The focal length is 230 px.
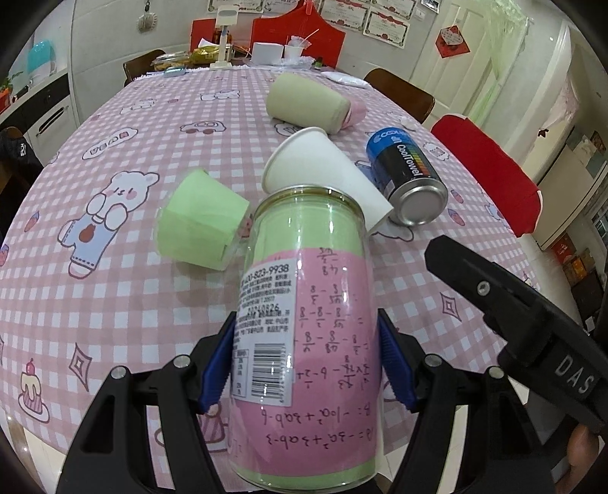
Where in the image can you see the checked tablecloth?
[114, 296]

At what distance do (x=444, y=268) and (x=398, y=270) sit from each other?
10.8cm

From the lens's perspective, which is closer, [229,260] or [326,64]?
[229,260]

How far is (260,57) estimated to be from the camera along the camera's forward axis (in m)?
0.603

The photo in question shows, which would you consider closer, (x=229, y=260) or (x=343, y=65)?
(x=229, y=260)

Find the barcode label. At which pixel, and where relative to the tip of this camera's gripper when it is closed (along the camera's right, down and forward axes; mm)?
(266, 334), offset (-14, -5, -49)

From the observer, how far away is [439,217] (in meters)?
0.261

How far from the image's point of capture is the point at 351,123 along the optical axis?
1.081 ft

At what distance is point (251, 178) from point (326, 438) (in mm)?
222

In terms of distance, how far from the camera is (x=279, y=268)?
9.3 cm

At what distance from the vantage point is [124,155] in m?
0.213

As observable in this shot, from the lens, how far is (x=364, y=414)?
0.069 metres

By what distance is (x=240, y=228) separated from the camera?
0.449ft

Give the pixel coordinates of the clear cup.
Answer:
(304,327)

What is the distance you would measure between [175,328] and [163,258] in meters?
0.055

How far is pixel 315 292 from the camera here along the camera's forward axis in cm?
8.6

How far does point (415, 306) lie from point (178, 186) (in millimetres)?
194

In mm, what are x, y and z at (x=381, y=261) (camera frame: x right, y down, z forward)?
(66, 6, 196)

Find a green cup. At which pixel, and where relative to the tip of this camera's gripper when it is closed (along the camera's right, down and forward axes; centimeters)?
(198,224), offset (-5.9, -5.1, -1.2)

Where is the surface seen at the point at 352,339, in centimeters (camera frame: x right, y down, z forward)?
(1.7, 3.1, 8.1)

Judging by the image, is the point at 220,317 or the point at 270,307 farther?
the point at 220,317
